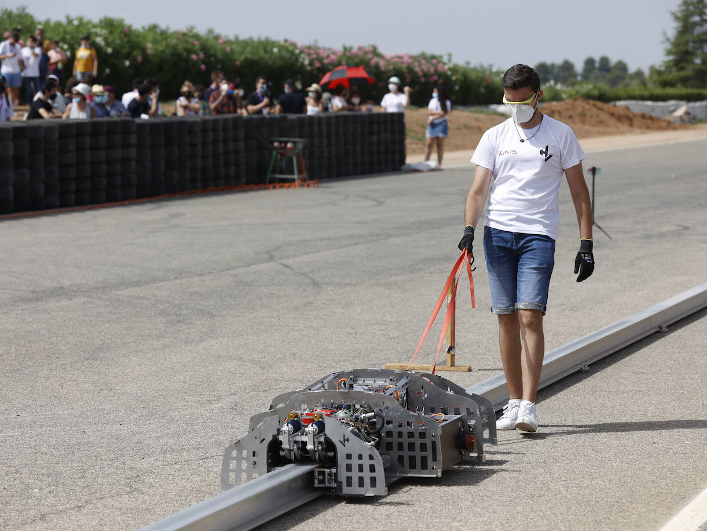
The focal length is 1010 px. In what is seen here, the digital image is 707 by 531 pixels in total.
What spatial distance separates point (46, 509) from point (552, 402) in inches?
119

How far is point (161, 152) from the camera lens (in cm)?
1856

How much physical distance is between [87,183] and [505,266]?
12760 millimetres

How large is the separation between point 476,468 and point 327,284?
534 centimetres

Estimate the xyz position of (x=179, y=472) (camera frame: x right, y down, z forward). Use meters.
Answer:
(-0.81, 0.97, 4.73)

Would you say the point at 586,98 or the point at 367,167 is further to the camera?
the point at 586,98

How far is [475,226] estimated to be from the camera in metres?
5.32

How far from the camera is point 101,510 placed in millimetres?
4223

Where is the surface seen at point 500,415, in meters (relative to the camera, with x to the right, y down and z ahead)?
(0.83, 0.85, 5.71)

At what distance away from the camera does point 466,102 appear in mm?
54936

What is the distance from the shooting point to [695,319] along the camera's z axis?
8359 mm

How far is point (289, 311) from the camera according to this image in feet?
28.6

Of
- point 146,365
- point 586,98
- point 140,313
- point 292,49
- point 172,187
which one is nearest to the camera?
point 146,365

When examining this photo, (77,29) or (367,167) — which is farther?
(77,29)

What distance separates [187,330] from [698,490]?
4.55m

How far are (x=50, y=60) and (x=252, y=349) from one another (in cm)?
2110

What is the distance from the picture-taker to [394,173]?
25062mm

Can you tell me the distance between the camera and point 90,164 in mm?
17048

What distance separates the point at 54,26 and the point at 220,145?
15246mm

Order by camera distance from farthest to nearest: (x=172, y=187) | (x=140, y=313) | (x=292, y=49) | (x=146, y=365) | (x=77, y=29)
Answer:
(x=292, y=49), (x=77, y=29), (x=172, y=187), (x=140, y=313), (x=146, y=365)

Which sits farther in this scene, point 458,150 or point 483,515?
point 458,150

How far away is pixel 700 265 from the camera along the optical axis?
1114 cm

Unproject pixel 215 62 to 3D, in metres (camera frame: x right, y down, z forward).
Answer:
(-5.15, -7.57, 37.72)
